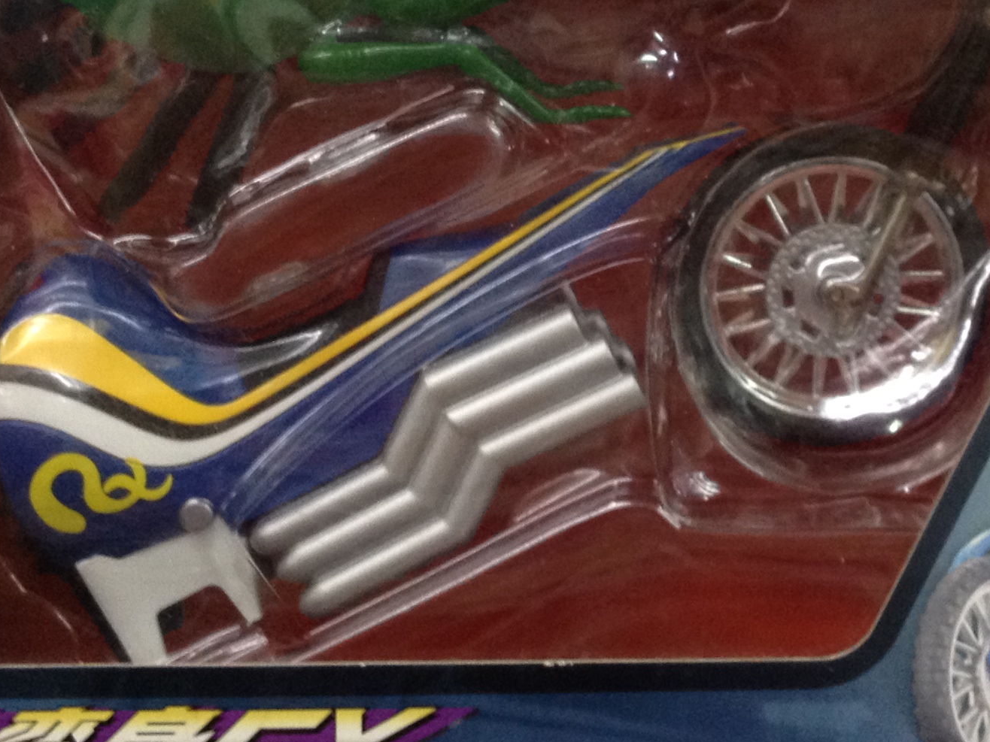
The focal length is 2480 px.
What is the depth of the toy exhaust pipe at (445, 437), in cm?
40.3
